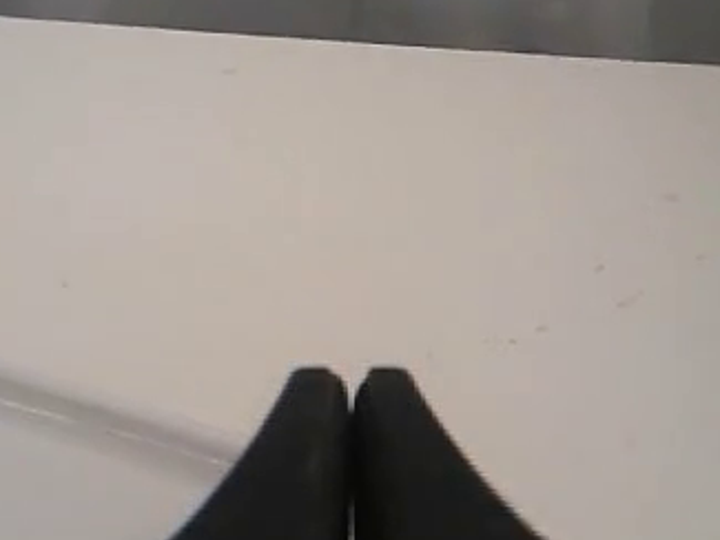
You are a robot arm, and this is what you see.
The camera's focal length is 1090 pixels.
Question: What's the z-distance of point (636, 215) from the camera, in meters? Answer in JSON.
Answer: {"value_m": 0.509}

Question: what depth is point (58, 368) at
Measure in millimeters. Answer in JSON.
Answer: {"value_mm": 421}

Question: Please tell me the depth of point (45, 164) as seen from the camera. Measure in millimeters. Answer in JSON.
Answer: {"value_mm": 513}

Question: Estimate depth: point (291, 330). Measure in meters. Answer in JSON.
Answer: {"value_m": 0.443}

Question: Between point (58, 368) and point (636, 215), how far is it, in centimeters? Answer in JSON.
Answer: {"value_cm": 26.7}

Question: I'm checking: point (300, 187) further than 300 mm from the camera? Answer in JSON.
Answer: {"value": true}

